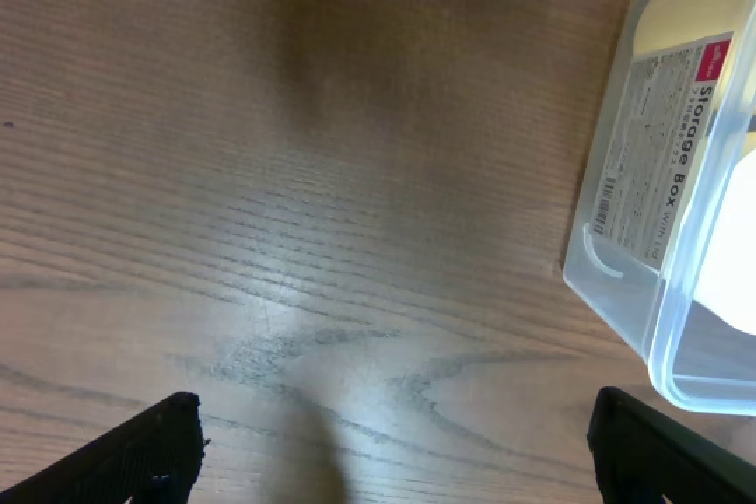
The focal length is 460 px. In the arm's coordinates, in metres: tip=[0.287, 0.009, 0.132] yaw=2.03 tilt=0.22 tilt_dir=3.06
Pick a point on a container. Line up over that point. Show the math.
Container: at (696, 44)
Spot straight below the gripper: (352, 244)
Error right in the picture ≈ 0.118 m
Error up in the picture ≈ 0.088 m
Picture right, in the arm's axes = (cos(yaw), sin(yaw)) = (cos(2.03), sin(2.03)) = (-0.443, 0.896)
Picture up, in the arm's axes = (-sin(yaw), cos(yaw)) = (-0.896, -0.443)
Move = error right × picture right + error up × picture up = 0.118 × (-0.443, 0.896) + 0.088 × (-0.896, -0.443) = (-0.131, 0.067) m
New position = tip + move = (0.287, 0.009) + (-0.131, 0.067) = (0.156, 0.076) m
Distance to move = √((-0.131)² + 0.067²) = 0.147 m
Lined up to begin with (within 0.02 m)? 0.147 ≥ 0.02, so no
